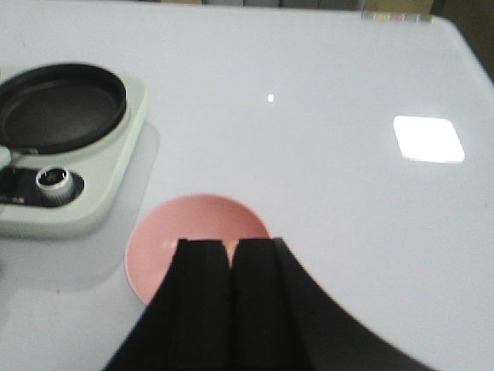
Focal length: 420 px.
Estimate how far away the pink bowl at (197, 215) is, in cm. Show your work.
Actual span ~ 12.7 cm
Opposite edges: (125, 269), (243, 205)
Span in the image = sqrt((243 - 125)**2 + (269 - 205)**2) = 134 px
Depth = focal length * actual span / span in the image = 420 * 12.7 / 134 = 39.8 cm
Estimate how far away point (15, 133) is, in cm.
49.1
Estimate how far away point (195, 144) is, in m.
0.564
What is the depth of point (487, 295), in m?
0.413
